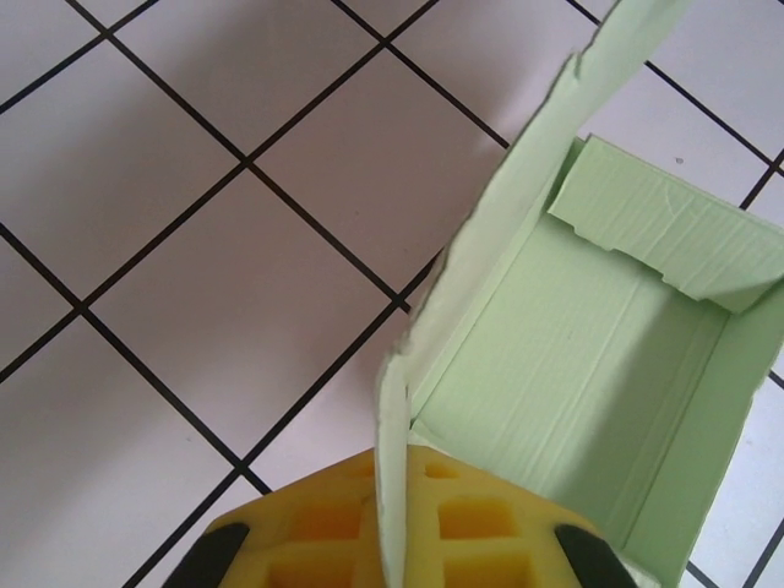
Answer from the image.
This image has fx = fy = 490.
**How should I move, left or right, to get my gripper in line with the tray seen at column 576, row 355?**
The answer is right.

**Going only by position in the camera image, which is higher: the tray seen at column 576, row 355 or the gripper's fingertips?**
In the camera image, the tray seen at column 576, row 355 appears higher than the gripper's fingertips.

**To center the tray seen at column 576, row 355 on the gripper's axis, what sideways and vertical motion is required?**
Shift 8.7 cm to the right and 5.5 cm down.

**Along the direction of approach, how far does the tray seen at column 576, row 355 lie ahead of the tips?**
I'd say 12.5 cm.

